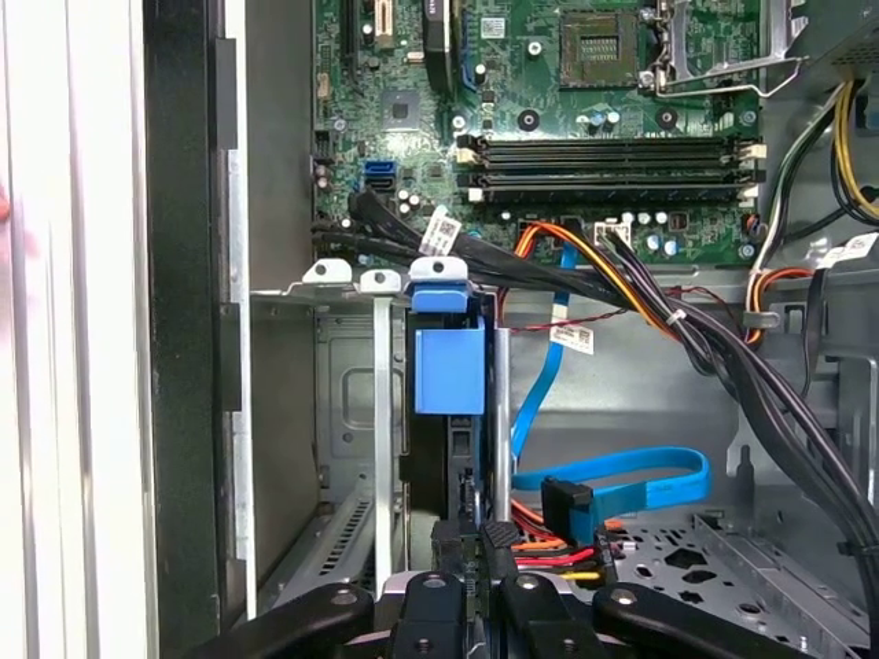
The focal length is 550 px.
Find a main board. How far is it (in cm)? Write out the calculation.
Position in the image: (514, 113)
Endpoints: (315, 132), (758, 132)
Apparent size = 758 − 315 = 443 px
True size ≈ 24.4 cm
Distance = focal length × true size / apparent size = 550 × 24.4 / 443 = 30.3 cm
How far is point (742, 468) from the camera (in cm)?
26.3
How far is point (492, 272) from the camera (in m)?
0.243
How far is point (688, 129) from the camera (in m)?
0.297
